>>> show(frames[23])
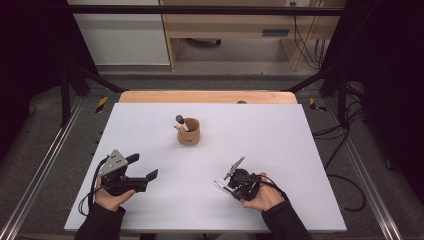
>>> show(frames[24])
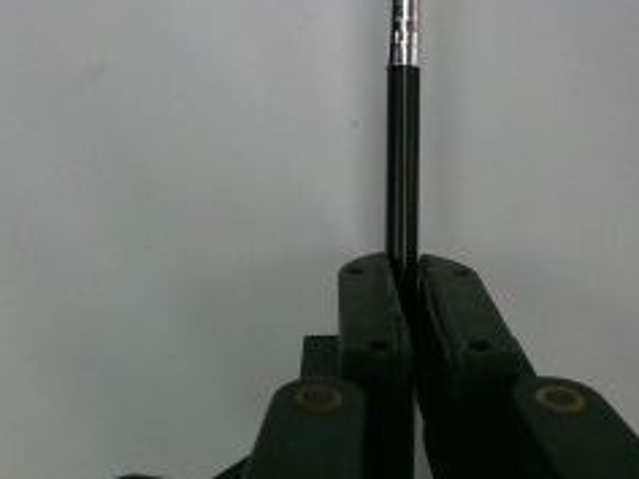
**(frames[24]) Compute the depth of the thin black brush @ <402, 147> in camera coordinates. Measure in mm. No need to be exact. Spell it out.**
one hundred eleven millimetres

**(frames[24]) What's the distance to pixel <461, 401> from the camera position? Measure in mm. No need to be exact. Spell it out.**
sixty-nine millimetres

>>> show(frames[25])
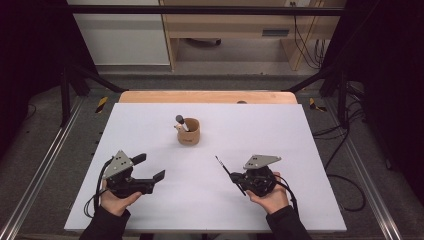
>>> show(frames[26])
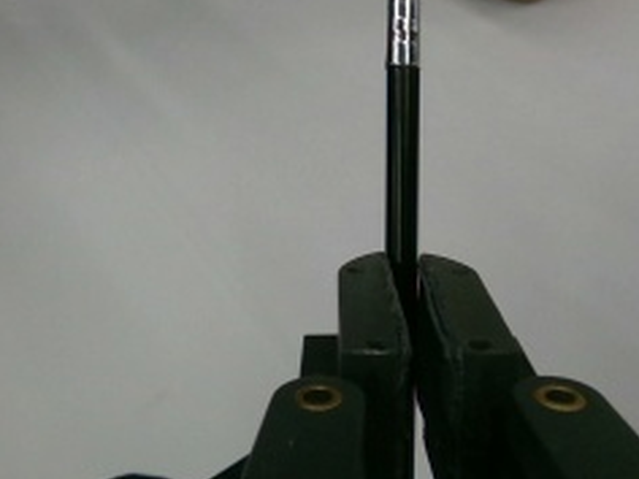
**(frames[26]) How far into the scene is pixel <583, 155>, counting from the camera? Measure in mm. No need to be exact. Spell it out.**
two hundred fourteen millimetres

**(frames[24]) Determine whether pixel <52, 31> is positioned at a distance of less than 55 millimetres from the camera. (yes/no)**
no

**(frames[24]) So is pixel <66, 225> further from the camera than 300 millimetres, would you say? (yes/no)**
no

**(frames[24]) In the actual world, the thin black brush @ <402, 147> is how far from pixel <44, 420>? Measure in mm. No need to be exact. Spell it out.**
ninety-two millimetres

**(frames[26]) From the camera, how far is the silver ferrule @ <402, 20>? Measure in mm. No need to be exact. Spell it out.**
eighty-five millimetres

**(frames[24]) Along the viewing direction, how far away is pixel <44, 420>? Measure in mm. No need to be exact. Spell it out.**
one hundred twenty-three millimetres

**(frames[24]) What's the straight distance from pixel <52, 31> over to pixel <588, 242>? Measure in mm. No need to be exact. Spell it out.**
one hundred eighteen millimetres

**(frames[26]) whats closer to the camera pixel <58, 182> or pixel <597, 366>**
pixel <597, 366>

